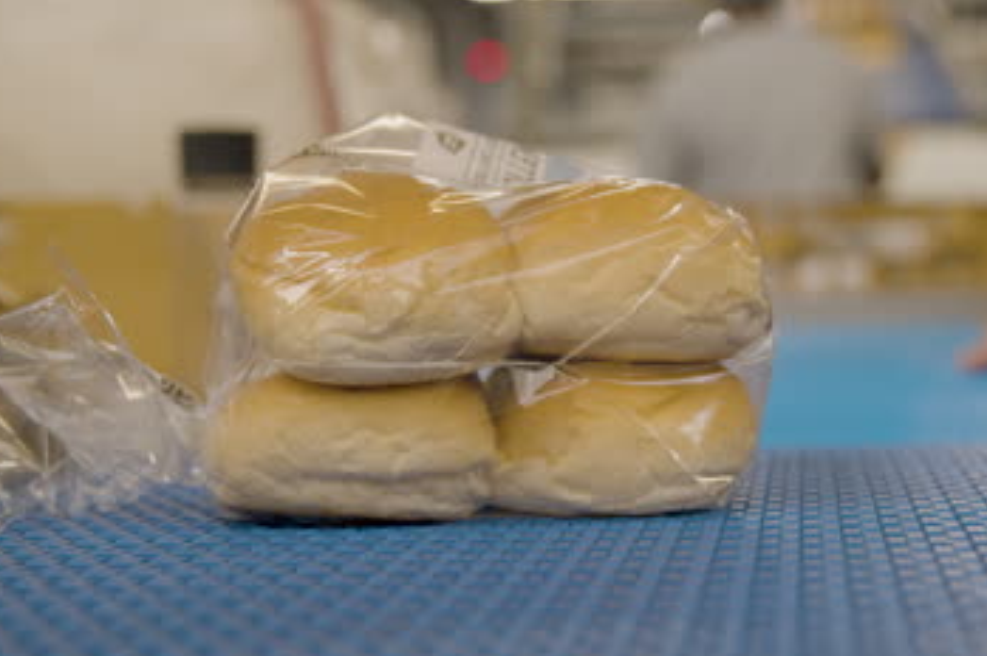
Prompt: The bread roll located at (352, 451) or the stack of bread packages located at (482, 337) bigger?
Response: the stack of bread packages

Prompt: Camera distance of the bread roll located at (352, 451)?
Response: about 64.1 cm

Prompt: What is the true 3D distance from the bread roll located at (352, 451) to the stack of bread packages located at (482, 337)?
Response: about 6.2 cm

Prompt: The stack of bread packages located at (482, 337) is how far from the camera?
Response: about 64.2 cm

